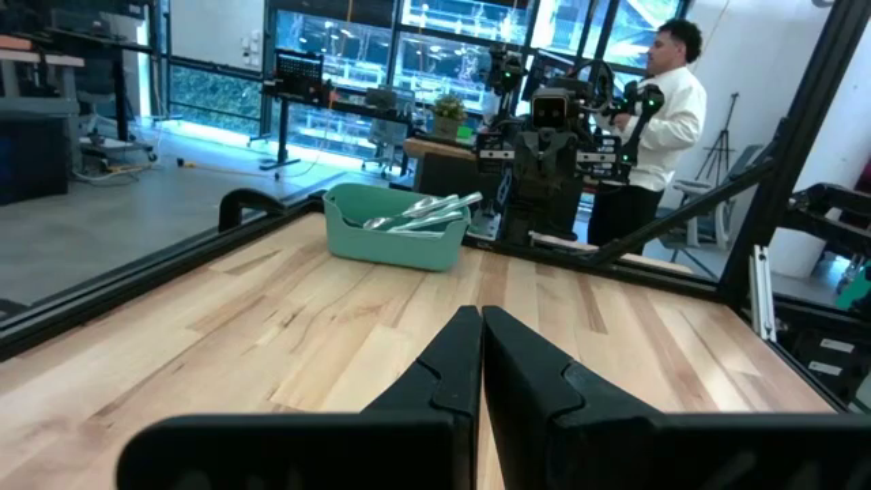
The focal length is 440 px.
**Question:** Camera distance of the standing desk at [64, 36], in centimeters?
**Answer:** 304.9 cm.

